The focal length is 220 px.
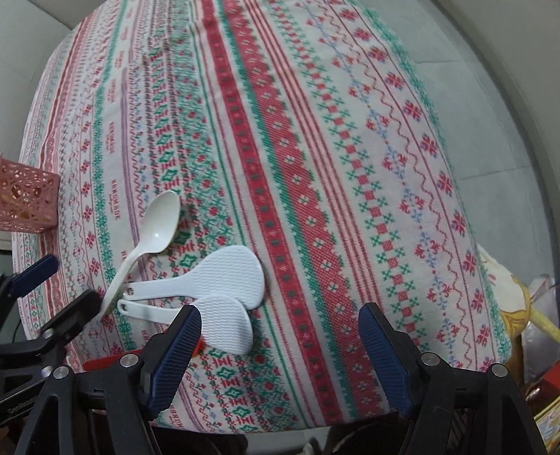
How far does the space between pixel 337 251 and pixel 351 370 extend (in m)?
0.08

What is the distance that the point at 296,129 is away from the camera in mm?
165

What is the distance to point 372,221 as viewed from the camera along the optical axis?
15.2 centimetres

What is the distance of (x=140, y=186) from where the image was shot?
19.3 centimetres

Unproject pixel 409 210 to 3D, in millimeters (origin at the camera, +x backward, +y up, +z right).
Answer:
(-146, 15, 85)

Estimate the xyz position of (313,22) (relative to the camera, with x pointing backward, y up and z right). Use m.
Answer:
(-0.166, 0.192, 0.031)

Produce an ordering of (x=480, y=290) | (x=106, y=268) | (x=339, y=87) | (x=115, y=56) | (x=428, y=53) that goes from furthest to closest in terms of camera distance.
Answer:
(x=428, y=53), (x=115, y=56), (x=106, y=268), (x=339, y=87), (x=480, y=290)

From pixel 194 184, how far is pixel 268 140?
0.213 feet

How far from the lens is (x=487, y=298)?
129 mm

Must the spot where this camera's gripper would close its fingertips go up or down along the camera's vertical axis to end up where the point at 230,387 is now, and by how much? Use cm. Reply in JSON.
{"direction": "down", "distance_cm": 8.2}

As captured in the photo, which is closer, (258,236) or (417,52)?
(258,236)

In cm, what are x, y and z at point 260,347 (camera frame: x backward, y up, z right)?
(-16.1, -8.0, -1.3)

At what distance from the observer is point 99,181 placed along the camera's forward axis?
208mm

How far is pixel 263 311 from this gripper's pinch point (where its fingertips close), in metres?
0.04

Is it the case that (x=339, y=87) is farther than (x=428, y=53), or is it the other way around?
(x=428, y=53)

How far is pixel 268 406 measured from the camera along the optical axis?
0.514 feet

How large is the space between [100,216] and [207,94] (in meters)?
0.16

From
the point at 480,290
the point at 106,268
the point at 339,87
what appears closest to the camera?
the point at 480,290

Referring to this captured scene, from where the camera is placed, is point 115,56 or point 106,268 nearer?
point 106,268

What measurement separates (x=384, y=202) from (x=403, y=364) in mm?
108

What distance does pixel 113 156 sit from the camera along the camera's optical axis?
205 mm

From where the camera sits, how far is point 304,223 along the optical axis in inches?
6.35

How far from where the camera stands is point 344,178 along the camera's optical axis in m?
0.16

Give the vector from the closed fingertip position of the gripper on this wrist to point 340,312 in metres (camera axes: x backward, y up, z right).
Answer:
(-0.023, -0.014, 0.038)

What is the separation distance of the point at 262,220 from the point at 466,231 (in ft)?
0.47

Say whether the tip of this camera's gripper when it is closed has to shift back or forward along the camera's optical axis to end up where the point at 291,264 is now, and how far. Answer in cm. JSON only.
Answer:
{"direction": "forward", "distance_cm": 3.2}

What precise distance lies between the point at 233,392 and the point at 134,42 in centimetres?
42.7
